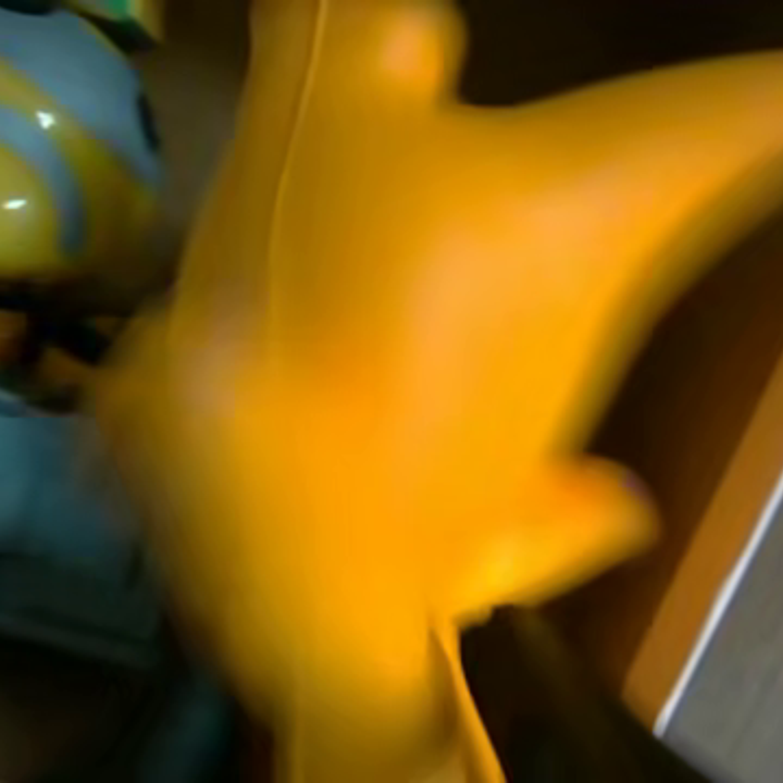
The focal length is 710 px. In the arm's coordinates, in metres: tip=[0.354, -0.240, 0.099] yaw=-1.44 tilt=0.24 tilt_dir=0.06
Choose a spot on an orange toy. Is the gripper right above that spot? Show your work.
Orange toy: pixel (386, 292)
Where the gripper would land: (370, 643)
Gap right in the image ≈ 0.002 m
Gap up in the image ≈ 0.047 m
Image right, in the arm's axes = (cos(yaw), sin(yaw)) = (cos(-1.44), sin(-1.44)) = (0.130, -0.991)
Image up, in the arm's axes = (-sin(yaw), cos(yaw)) = (0.991, 0.130)
Move = gap right × image right + gap up × image up = 0.002 × (0.130, -0.991) + 0.047 × (0.991, 0.130) = (0.047, 0.004) m
Target = tip + move = (0.354, -0.240) + (0.047, 0.004) = (0.401, -0.236) m
Length of the move = √(0.047² + 0.004²) = 0.047 m
Lined up (within 0.02 m)? 0.047 ≥ 0.02, so no
